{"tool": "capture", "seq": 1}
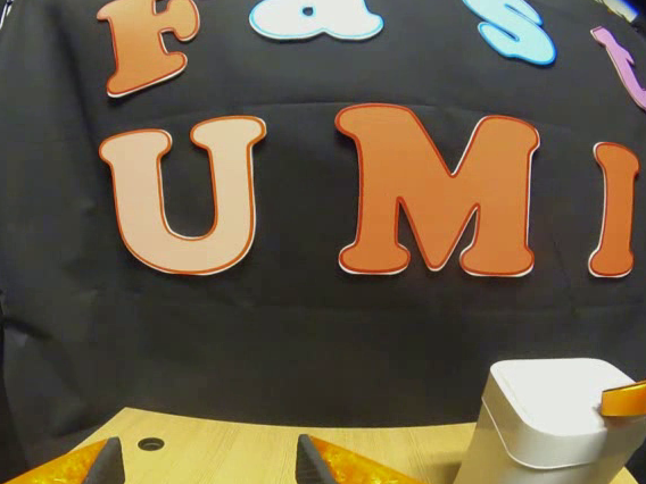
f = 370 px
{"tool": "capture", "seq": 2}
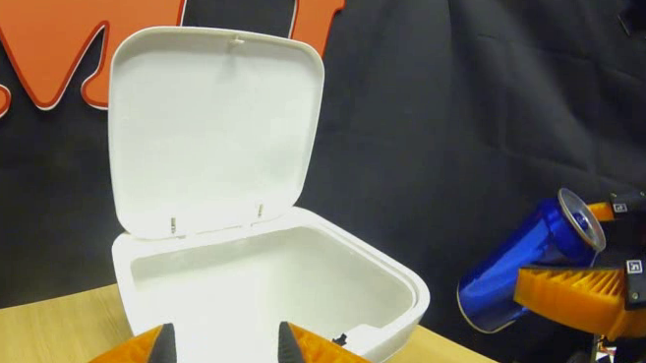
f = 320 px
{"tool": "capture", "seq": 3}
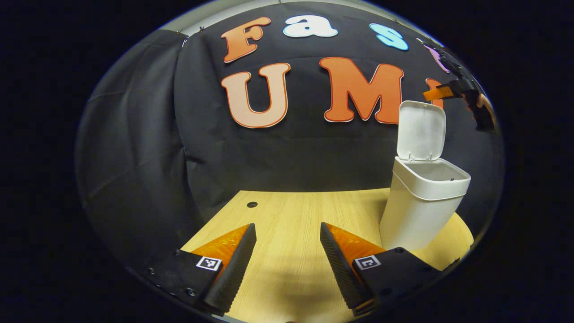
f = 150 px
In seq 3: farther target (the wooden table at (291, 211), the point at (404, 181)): the wooden table at (291, 211)
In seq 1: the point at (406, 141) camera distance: 547 millimetres
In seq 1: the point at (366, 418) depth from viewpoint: 609 millimetres
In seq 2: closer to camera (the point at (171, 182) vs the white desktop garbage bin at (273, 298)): the point at (171, 182)
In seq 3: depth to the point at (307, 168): 621 millimetres
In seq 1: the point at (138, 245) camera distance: 588 millimetres
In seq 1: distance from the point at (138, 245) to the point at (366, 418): 563 millimetres
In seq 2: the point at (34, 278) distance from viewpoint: 313 millimetres
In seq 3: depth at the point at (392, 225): 282 millimetres
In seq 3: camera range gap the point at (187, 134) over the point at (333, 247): 415 millimetres
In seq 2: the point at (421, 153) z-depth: 798 millimetres
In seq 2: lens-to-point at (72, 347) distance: 309 millimetres
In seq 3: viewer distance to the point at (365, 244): 87 millimetres
